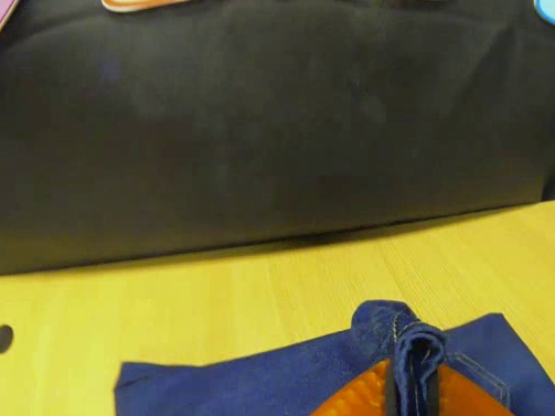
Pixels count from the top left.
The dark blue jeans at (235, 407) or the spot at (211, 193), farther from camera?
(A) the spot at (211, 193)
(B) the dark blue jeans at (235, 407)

A

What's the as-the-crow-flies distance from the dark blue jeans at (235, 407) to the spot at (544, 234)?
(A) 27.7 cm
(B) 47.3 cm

B

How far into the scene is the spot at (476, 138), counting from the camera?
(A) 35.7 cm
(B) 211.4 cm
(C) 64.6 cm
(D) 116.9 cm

A

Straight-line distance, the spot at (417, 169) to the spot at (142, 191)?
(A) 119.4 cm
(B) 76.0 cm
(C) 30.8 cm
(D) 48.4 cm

C

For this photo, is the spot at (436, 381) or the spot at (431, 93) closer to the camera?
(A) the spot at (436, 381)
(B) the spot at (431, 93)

A

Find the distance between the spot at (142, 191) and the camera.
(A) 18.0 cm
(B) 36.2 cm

B

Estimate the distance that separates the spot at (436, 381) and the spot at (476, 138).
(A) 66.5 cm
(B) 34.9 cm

B

